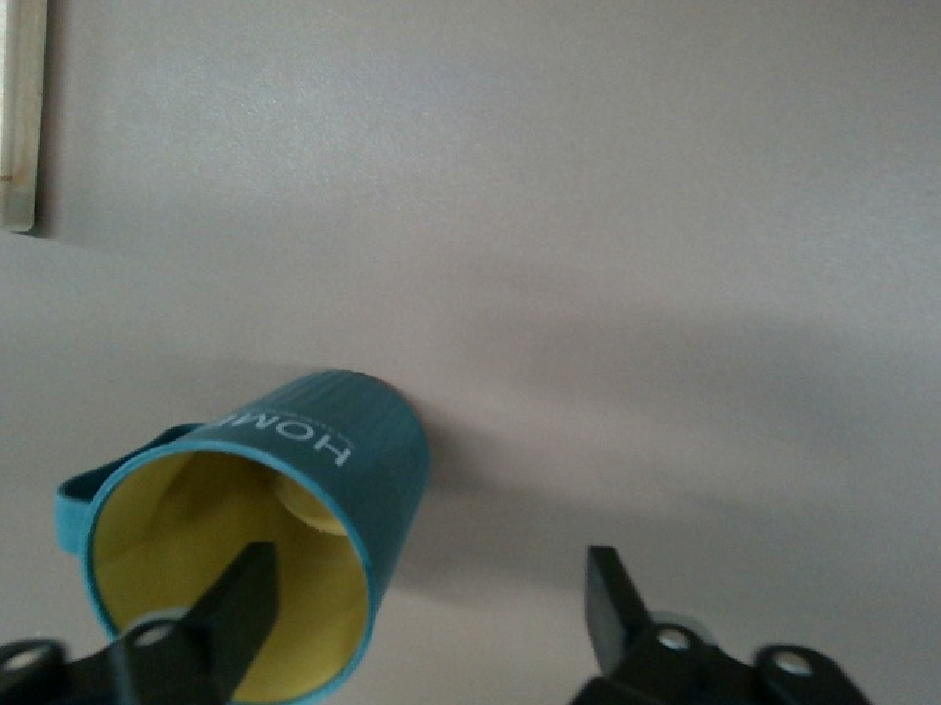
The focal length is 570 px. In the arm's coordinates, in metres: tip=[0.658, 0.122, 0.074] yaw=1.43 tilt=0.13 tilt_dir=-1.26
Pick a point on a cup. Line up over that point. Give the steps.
Cup: at (315, 470)
Spot straight below the gripper: (465, 472)
Error right in the picture ≈ -0.028 m
Error up in the picture ≈ 0.033 m
Picture right, in the arm's axes = (cos(yaw), sin(yaw)) = (cos(1.43), sin(1.43)) = (0.140, 0.990)
Picture up, in the arm's axes = (-sin(yaw), cos(yaw)) = (-0.990, 0.140)
Move = error right * picture right + error up * picture up = -0.028 * (0.140, 0.990) + 0.033 * (-0.990, 0.140) = (-0.037, -0.023) m
New position = tip + move = (0.658, 0.122) + (-0.037, -0.023) = (0.621, 0.099) m
Length of the move = sqrt((-0.037)^2 + (-0.023)^2) = 0.044 m
Lined up before the move (within 0.02 m)? 0.044 >= 0.02, so no
